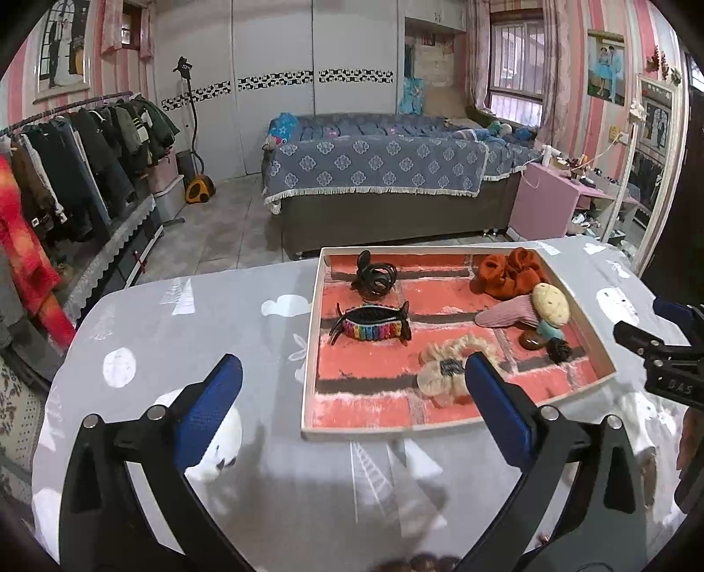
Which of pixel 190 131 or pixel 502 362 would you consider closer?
pixel 502 362

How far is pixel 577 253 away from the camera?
39.8 centimetres

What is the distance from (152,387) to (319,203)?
133.9cm

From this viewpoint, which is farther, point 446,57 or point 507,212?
point 446,57

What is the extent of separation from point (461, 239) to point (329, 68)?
2.479m

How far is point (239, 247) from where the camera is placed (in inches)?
71.40

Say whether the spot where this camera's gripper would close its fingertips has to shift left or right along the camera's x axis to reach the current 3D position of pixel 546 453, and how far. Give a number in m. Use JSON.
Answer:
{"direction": "right", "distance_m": 0.051}

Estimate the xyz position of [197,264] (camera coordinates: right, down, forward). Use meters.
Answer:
(-1.061, -0.110, 1.664)

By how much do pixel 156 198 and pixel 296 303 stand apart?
101.24 inches

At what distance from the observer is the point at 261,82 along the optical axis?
93.73 inches

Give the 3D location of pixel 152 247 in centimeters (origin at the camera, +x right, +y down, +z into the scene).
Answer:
(-171.1, -28.0, 187.1)

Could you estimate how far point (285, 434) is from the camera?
19.8 cm

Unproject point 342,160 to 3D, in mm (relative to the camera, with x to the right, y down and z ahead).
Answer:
(-49, -614, 1299)

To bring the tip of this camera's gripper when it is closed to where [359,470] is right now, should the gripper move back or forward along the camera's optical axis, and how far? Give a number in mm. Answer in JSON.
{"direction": "forward", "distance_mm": 46}

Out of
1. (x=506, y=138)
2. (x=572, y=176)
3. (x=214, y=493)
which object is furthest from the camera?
(x=506, y=138)

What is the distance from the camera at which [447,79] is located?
277.0 cm

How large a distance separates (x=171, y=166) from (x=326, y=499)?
2.993 m

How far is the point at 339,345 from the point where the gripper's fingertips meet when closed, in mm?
147

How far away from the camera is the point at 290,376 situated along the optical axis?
244mm

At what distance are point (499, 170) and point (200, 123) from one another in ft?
10.311

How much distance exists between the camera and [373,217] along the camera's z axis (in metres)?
1.582

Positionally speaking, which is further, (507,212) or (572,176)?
(507,212)

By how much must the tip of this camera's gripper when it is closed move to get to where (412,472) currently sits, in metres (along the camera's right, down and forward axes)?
(0.048, 0.117, 0.042)

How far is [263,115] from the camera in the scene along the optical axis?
8.669ft

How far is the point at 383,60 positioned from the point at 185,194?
279.6 cm

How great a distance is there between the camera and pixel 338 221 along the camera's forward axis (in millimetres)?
1552

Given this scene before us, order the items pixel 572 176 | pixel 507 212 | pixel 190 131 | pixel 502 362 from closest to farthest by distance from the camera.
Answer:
pixel 502 362
pixel 572 176
pixel 507 212
pixel 190 131
